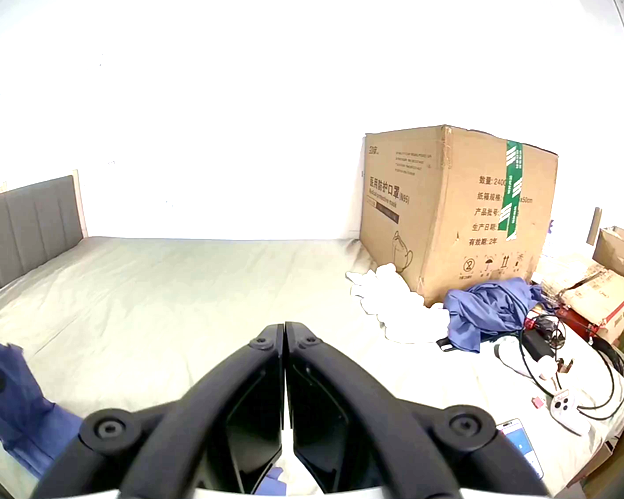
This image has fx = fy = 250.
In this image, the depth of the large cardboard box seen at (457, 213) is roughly 55.7 centimeters.
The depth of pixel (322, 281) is 81.9 centimeters.
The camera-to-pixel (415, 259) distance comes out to 67.1 centimeters.
